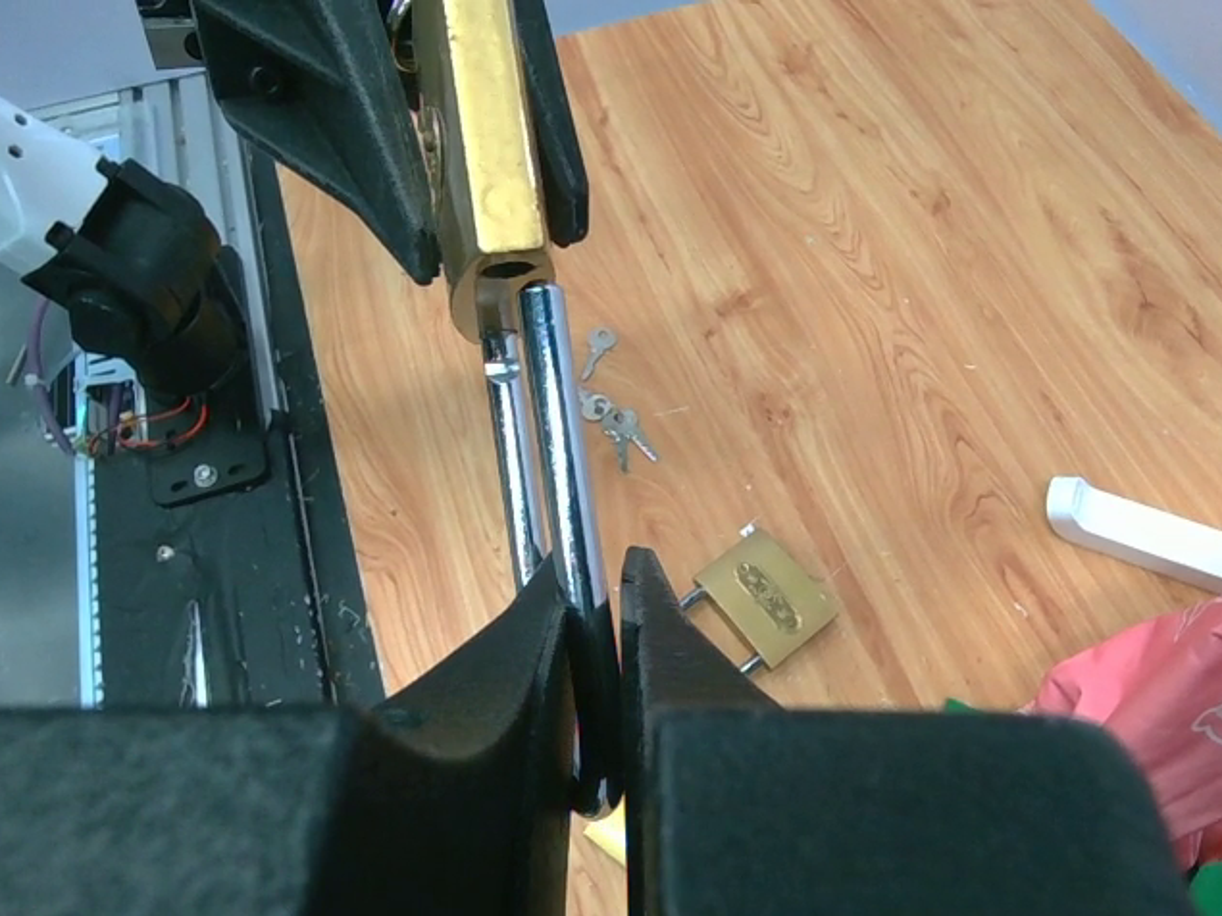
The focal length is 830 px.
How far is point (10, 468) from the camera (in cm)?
51.9
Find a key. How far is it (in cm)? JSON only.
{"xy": [599, 341], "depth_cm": 55.8}
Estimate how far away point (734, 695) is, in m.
0.081
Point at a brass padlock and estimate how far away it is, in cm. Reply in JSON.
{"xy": [776, 605], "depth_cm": 45.6}
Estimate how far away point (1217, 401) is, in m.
0.528
